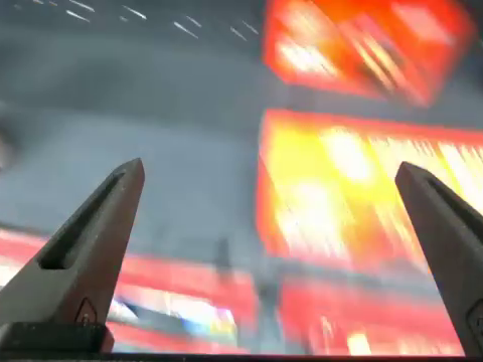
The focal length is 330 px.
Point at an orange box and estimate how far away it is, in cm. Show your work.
Position in the image: (372, 48)
Endpoints: (264, 52), (462, 52)
Size in pixels = 462 - 264 = 198 px
Actual size ~ 25.1 cm
Depth = focal length * actual size / size in pixels = 330 * 25.1 / 198 = 41.8 cm
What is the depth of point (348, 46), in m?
0.400
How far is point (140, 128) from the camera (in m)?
0.372
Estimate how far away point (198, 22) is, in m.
0.429
